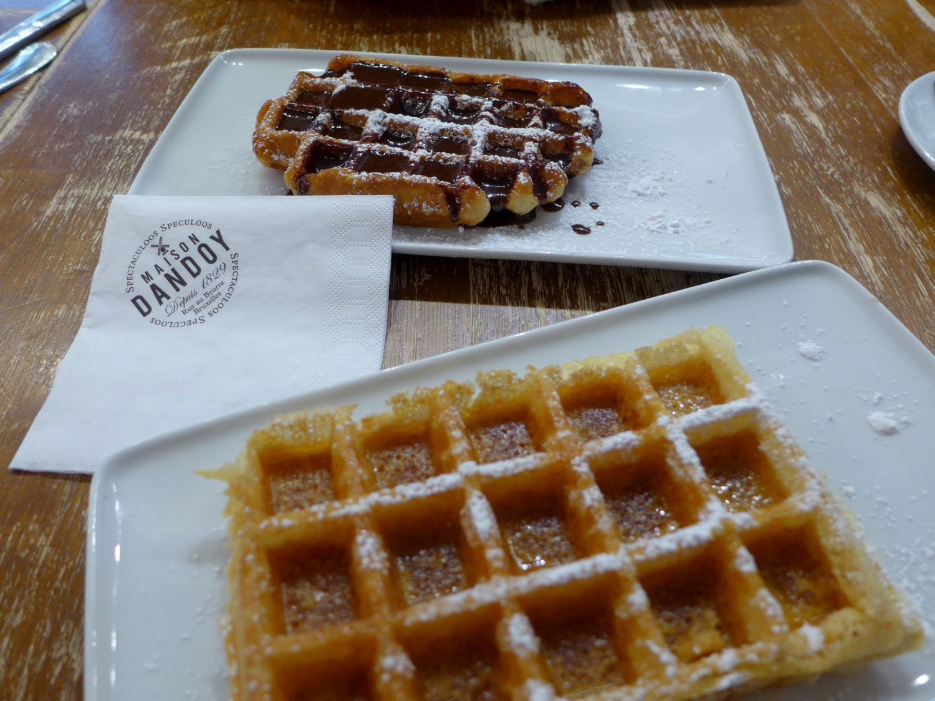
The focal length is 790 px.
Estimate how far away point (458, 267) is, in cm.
29.2
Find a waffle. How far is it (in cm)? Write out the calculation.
Position in the image: (427, 138)
Opposite edges: (256, 130), (590, 147)
Apparent size = sqrt((590 - 256)**2 + (147 - 130)**2) = 334 px
Physical size ~ 13.2 cm
Depth = focal length * physical size / apparent size = 790 * 13.2 / 334 = 31.2 cm
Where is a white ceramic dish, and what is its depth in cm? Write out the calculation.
Position in the image: (639, 179)
Opposite edges: (163, 133), (775, 189)
Apparent size = sqrt((775 - 163)**2 + (189 - 133)**2) = 615 px
Physical size ~ 24.7 cm
Depth = focal length * physical size / apparent size = 790 * 24.7 / 615 = 31.7 cm
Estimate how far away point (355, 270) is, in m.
0.276
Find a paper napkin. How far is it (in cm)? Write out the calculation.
Position in the image: (215, 316)
Opposite edges: (10, 465), (392, 215)
Apparent size = sqrt((392 - 10)**2 + (465 - 215)**2) = 457 px
Physical size ~ 15.5 cm
Depth = focal length * physical size / apparent size = 790 * 15.5 / 457 = 26.8 cm
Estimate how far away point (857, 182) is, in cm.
32.5
